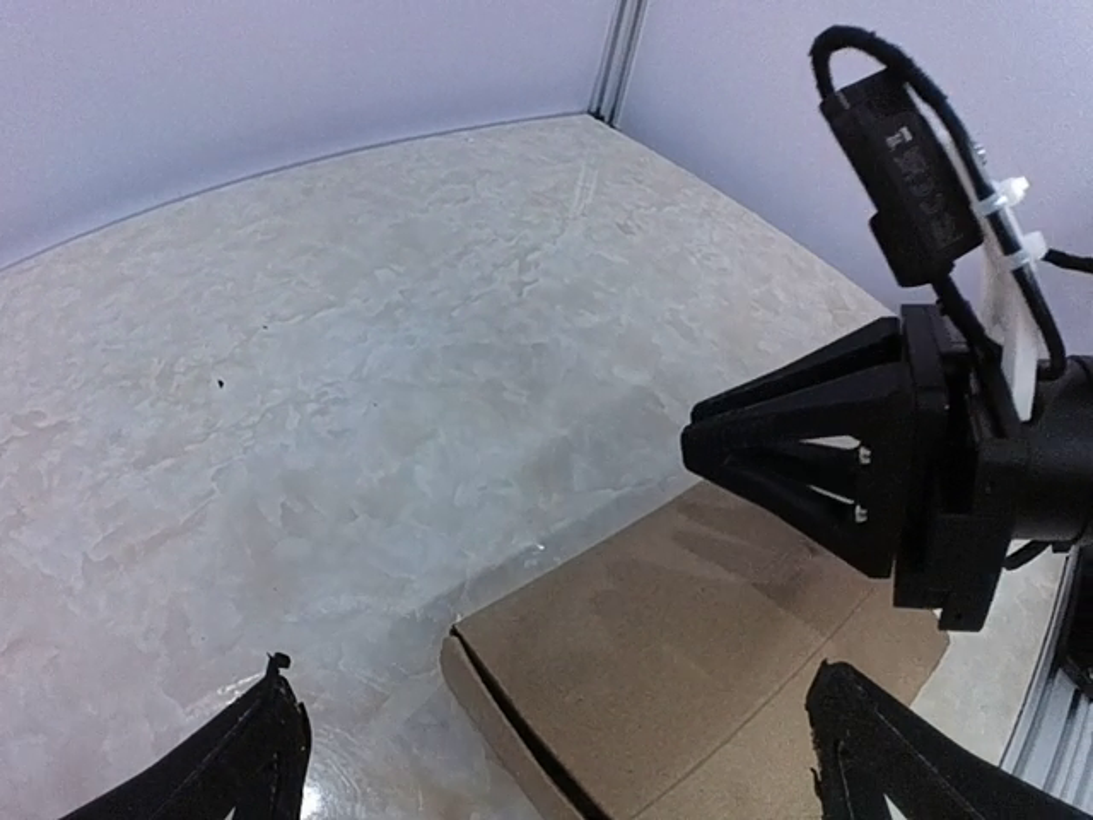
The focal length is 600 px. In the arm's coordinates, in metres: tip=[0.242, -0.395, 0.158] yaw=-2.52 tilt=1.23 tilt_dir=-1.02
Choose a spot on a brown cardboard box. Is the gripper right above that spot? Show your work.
Brown cardboard box: at (636, 682)
Spot straight below the gripper: (479, 804)
Error right in the image: about 0.046 m
Error up in the image: about 0.035 m
Image right, in the arm's axes = (cos(yaw), sin(yaw)) = (cos(-2.52), sin(-2.52)) = (-0.813, -0.582)
Image up, in the arm's axes = (-sin(yaw), cos(yaw)) = (0.582, -0.813)
Move = error right * image right + error up * image up = 0.046 * (-0.813, -0.582) + 0.035 * (0.582, -0.813) = (-0.017, -0.055) m
Goal = tip + move = (0.242, -0.395) + (-0.017, -0.055) = (0.225, -0.450) m
Length of the move = sqrt((-0.017)^2 + (-0.055)^2) = 0.058 m
Lined up (within 0.02 m)? 0.058 >= 0.02, so no
